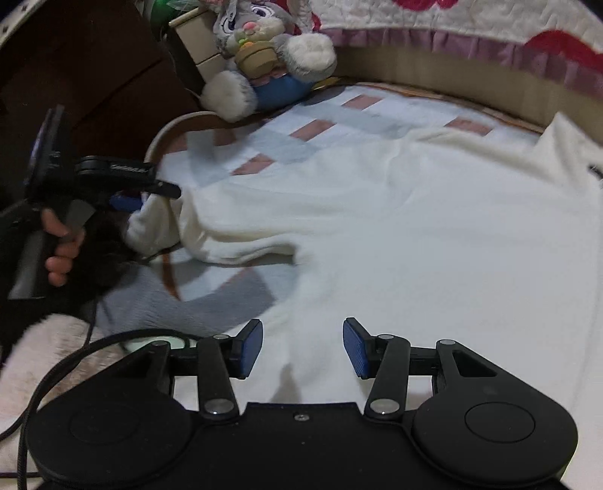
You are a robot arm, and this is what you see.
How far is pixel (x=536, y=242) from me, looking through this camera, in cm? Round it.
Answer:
19
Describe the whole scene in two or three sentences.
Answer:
A cream-white garment is spread out on a surface covered with a patterned cloth, and a plush rabbit sits behind it. On the left, a hand holds a black device whose tip is at the end of a sleeve. The black gripper this camera is mounted with shows at the bottom, its jaws open and nothing between them but the view of the garment.
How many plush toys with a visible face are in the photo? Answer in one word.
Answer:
One
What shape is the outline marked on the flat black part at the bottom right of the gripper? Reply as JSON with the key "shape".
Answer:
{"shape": "oval"}
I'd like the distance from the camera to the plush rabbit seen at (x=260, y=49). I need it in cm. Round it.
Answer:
47
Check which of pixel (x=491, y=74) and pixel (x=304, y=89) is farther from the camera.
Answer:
pixel (x=304, y=89)
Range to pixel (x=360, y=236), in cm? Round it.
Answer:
28
